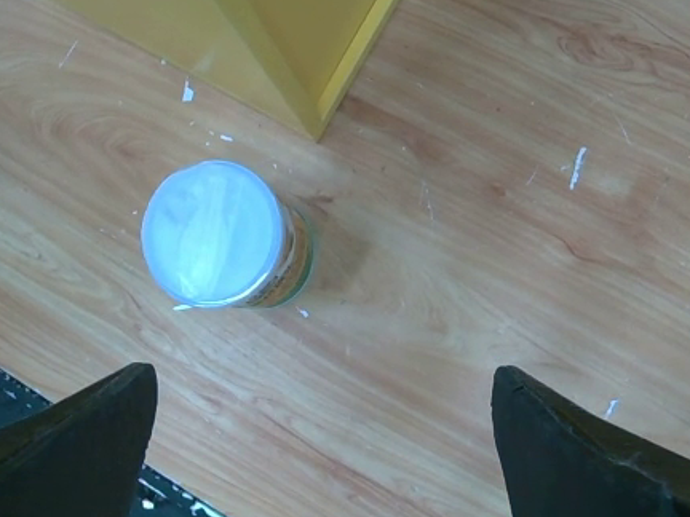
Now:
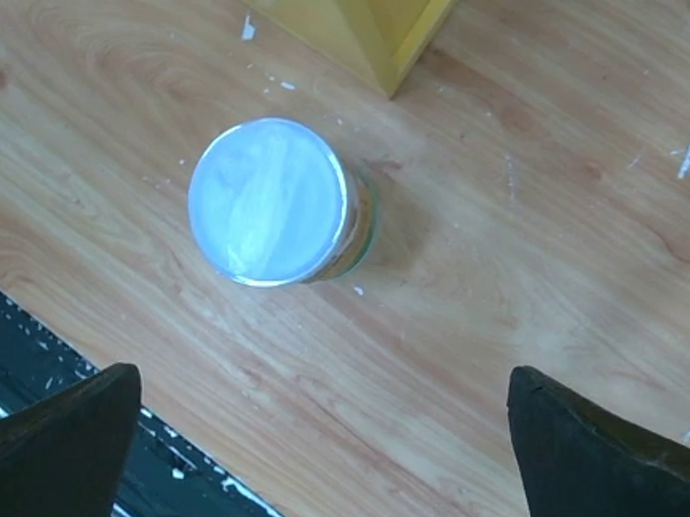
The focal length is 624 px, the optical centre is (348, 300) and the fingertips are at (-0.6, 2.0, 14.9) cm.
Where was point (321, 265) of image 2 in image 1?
[264, 283]
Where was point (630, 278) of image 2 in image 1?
[540, 279]
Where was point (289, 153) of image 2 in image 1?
[229, 189]
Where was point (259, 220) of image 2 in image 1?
[206, 247]
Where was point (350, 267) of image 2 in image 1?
[294, 292]
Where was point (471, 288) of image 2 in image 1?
[404, 300]
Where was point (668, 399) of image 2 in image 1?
[587, 383]
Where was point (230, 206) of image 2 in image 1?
[179, 238]
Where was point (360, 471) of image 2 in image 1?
[319, 481]
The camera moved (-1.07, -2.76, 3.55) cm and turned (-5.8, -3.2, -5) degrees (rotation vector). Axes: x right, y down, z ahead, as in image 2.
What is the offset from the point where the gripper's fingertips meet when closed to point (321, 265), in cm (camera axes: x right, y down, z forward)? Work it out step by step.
Match in image 1: (264, 283)
Lens distortion: small
Without the rotation = (264, 283) rotated by (5.8, 3.2, 5) degrees = (303, 214)
Parallax in y = 214 − 265 = -51 px
Pixels from centre = 214 − 300 = -86 px
Depth = (focal length × move down − pixels from centre × move ahead) / parallax = (624 × (-2.76) − (-86) × 3.55) / (-51) = (-1722.24 − (-305.3)) / (-51) = -1416.94 / (-51) = 27.8 cm
Right of the camera = (x − centre x) × depth / focal length = (321 − 348) × 27.8 / 624 = -1.2 cm
Down from the camera = (y − centre y) × depth / focal length = (265 − 300) × 27.8 / 624 = -1.6 cm
From the fingertips = (right, down, depth) − fingertips = (-1.2, -1.6, 27.8) − (-0.6, 2.0, 14.9) = (-0.6, -3.6, 12.9) cm
Between the fingers? no
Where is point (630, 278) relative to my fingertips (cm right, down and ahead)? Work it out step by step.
Match in image 1: (540, 279)
Lens distortion: small
Without the rotation = (540, 279) rotated by (5.8, 3.2, 5) degrees = (584, 233)
Parallax in x = 584 − 630 = -46 px
Pixels from centre = 584 − 348 = 236 px
Depth = (focal length × move right − pixels from centre × move ahead) / parallax = (624 × (-1.07) − 236 × 3.55) / (-46) = (-667.68 − 837.8) / (-46) = -1505.48 / (-46) = 32.7 cm
Right of the camera = (x − centre x) × depth / focal length = (630 − 348) × 32.7 / 624 = 14.8 cm
Down from the camera = (y − centre y) × depth / focal length = (278 − 300) × 32.7 / 624 = -1.2 cm
From the fingertips = (right, down, depth) − fingertips = (14.8, -1.2, 32.7) − (-0.6, 2.0, 14.9) = (15.4, -3.2, 17.8) cm
Between the fingers? no
